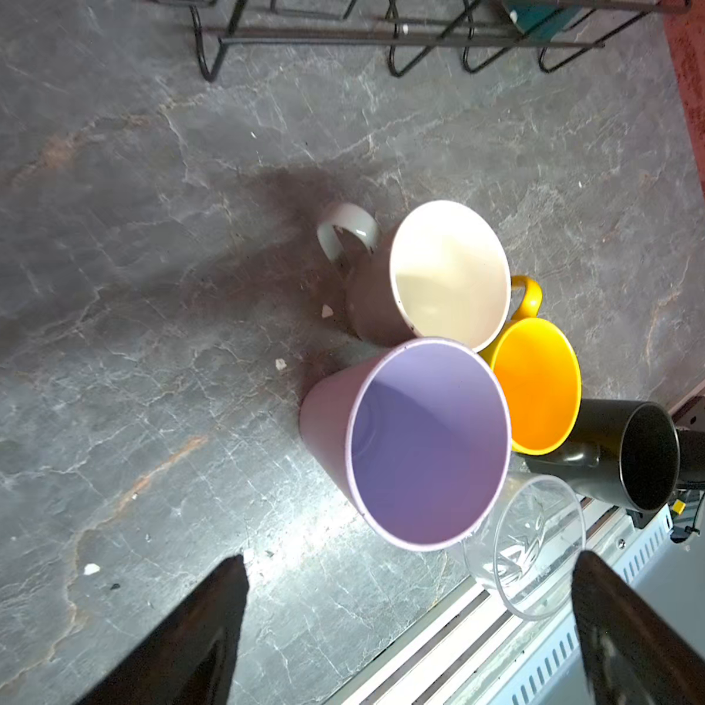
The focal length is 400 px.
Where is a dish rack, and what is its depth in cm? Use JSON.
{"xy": [513, 25], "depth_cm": 39.5}
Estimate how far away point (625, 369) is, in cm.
46.0
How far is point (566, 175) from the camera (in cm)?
43.1
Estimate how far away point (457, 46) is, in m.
0.359
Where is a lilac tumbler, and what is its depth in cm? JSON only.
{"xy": [427, 483], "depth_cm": 21.5}
